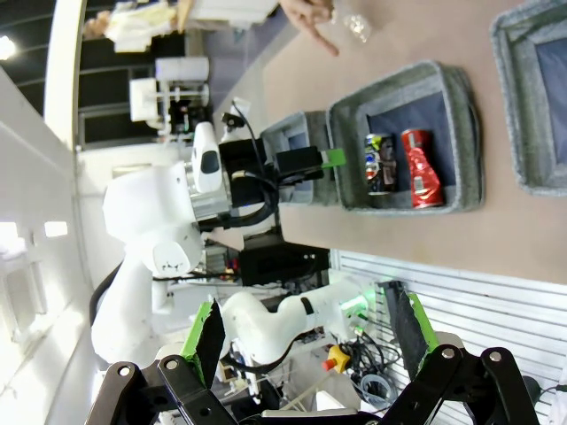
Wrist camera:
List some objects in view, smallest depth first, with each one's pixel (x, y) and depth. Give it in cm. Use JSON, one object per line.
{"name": "gray fabric basket", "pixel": [517, 34], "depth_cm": 28.2}
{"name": "red crushed can", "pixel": [426, 189], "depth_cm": 47.8}
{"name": "black printed can", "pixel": [380, 163], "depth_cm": 56.8}
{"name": "clear plastic bag", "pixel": [345, 15], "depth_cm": 62.1}
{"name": "gray fabric basket", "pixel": [347, 120], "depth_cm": 63.8}
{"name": "gray fabric basket", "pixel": [309, 127], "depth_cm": 69.6}

